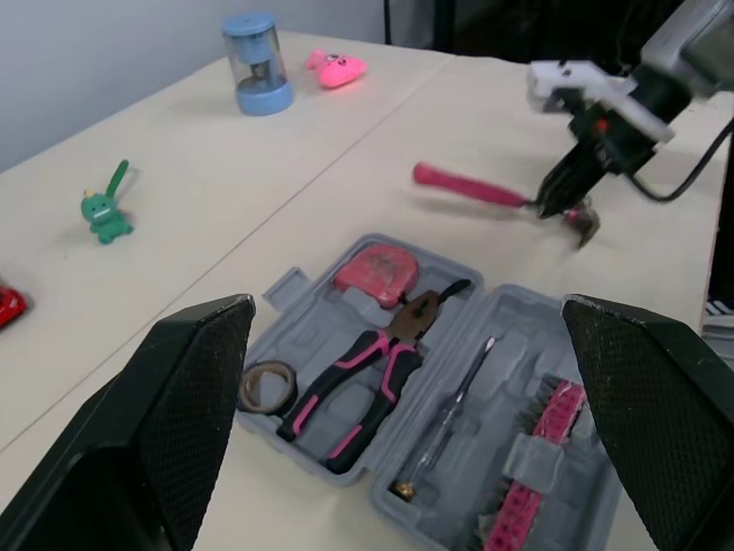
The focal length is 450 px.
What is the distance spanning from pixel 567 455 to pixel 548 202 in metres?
0.23

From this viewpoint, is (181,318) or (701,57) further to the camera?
(701,57)

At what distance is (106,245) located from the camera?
46.4 centimetres

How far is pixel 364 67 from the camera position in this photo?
68.3 centimetres

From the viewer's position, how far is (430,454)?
0.28 metres

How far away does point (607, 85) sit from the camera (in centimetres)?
33.9

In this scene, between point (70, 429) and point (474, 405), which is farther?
point (474, 405)

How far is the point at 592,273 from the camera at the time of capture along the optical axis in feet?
1.26

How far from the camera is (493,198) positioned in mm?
442

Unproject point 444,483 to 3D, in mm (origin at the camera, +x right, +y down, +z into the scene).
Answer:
(45, 124, 268)

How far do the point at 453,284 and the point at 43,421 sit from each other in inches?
12.76

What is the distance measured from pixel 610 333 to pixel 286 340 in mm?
287

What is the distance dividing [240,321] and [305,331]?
0.26 metres

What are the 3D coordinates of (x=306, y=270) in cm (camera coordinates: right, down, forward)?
(-5.7, -0.5, 41.4)

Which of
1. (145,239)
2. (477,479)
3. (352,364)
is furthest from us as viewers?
(145,239)

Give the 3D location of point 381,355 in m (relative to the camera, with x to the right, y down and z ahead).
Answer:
(0.009, 0.058, 0.329)

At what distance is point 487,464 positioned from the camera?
0.27 m

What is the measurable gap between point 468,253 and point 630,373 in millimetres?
340

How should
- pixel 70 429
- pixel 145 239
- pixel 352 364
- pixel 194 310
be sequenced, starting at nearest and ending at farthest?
pixel 70 429, pixel 194 310, pixel 352 364, pixel 145 239

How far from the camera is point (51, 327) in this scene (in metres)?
0.39

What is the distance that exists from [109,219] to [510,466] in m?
0.44

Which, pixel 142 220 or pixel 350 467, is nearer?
pixel 350 467

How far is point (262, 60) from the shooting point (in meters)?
0.60
